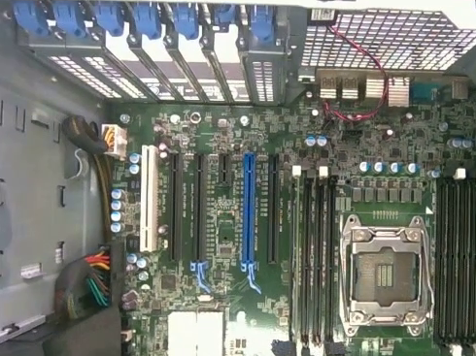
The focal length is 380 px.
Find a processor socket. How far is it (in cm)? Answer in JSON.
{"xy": [385, 281], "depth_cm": 33.2}
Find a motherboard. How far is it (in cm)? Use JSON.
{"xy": [273, 223], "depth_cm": 32.9}
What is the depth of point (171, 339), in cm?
31.7
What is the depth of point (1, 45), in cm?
20.5
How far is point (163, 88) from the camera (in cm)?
29.1
